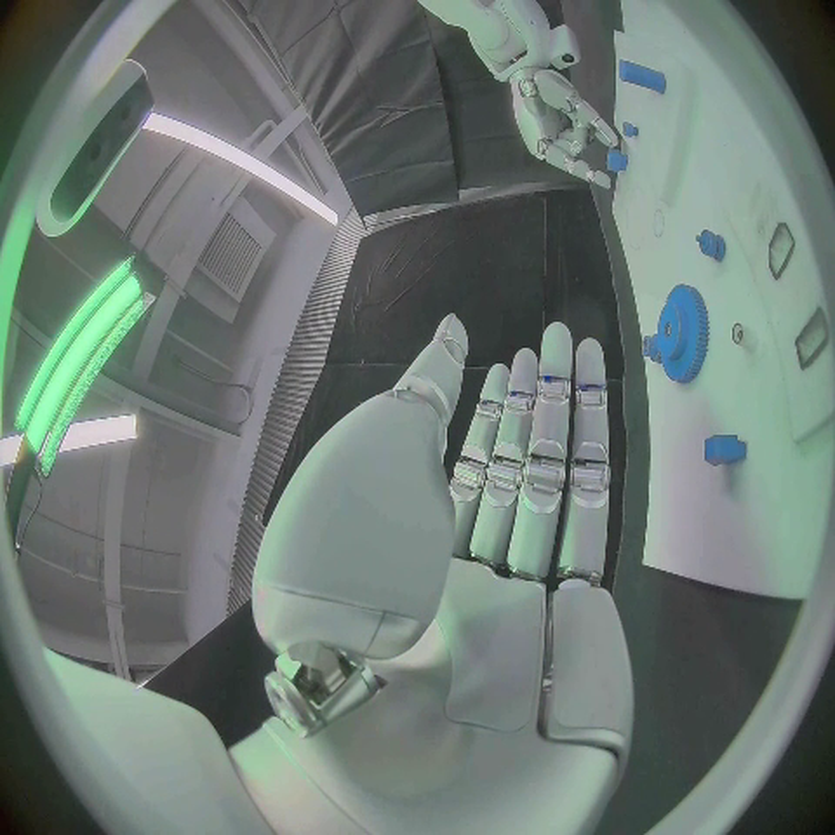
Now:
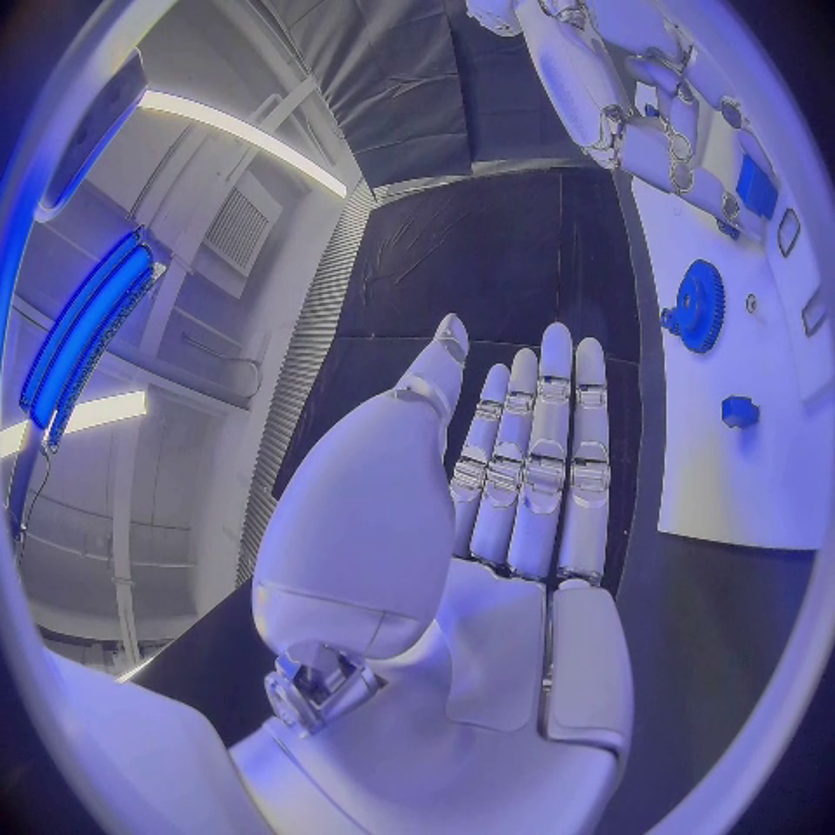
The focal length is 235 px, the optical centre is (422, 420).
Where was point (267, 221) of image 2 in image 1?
[260, 247]
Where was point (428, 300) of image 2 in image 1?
[417, 327]
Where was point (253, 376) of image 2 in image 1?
[244, 402]
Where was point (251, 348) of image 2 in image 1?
[243, 374]
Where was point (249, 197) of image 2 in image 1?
[242, 223]
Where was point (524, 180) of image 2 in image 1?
[510, 205]
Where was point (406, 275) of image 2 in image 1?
[395, 303]
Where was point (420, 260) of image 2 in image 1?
[408, 287]
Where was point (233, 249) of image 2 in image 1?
[227, 274]
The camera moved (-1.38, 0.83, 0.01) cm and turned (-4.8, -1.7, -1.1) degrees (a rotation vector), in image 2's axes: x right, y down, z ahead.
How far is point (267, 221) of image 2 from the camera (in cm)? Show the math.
Match in image 1: (260, 247)
Lens distortion: too large to triangulate
Depth ≈ 154.0 cm
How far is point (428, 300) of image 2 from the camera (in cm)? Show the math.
Match in image 1: (417, 327)
Lens distortion: too large to triangulate
Depth ≈ 92.2 cm
